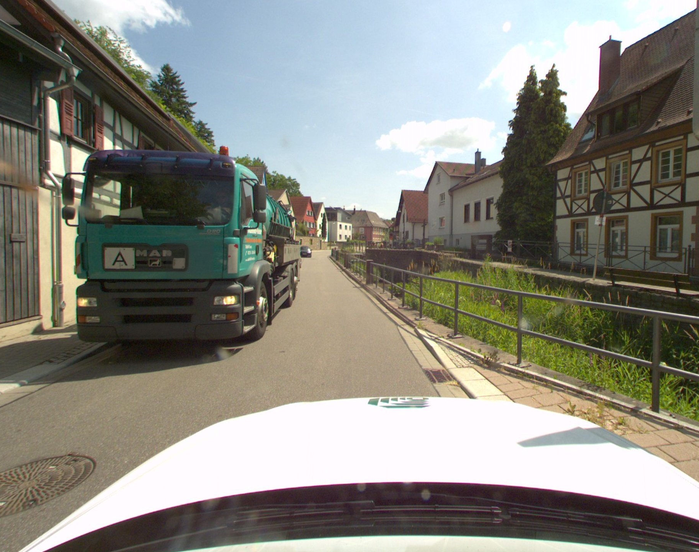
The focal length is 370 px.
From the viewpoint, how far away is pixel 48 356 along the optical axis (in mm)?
6052

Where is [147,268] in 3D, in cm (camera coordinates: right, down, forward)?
(-295, -13, 597)

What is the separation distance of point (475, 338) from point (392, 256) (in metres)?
18.7

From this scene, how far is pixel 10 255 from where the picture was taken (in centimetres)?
686

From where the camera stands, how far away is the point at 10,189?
6763mm

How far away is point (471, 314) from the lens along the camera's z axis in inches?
244

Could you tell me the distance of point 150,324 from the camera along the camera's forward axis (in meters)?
6.06

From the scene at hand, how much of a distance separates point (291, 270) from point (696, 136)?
981cm

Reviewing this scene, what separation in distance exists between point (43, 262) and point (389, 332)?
6416 mm

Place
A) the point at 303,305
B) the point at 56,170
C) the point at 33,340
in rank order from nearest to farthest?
the point at 33,340
the point at 56,170
the point at 303,305

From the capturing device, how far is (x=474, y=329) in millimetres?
6892

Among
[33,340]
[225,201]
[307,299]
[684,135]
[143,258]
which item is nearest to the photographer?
[684,135]

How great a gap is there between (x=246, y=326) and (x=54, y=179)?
4.92 meters

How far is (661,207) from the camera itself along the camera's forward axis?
43.8ft

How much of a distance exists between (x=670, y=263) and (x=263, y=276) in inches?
608

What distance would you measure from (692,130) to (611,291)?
7.93 metres

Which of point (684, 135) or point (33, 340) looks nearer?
point (684, 135)

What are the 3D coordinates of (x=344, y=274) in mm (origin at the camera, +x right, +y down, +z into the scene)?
(-135, -119, 24749)

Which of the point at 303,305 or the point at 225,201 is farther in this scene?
the point at 303,305

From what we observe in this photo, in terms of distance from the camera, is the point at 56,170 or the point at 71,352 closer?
the point at 71,352

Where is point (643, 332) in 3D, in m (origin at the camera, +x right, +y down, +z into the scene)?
(6.22, 1.18, 7.24)

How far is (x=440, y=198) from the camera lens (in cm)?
4224

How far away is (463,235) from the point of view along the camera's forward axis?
35861 millimetres
